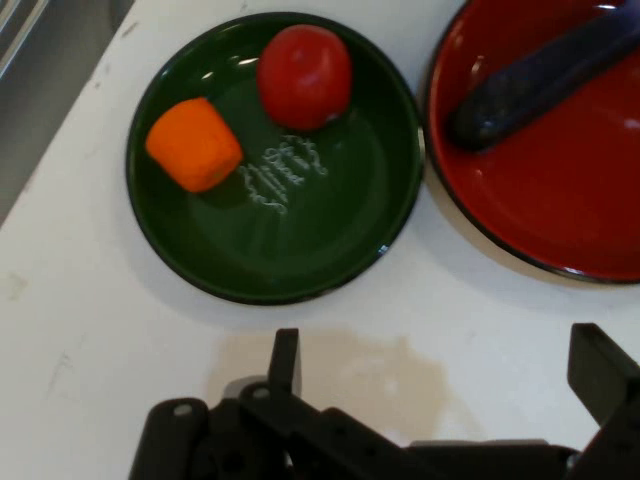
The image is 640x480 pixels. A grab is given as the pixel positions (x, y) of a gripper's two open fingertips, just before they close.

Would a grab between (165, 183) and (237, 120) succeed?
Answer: Yes

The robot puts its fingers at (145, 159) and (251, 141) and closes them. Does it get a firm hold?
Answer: Yes

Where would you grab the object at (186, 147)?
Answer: [[162, 186], [240, 116]]

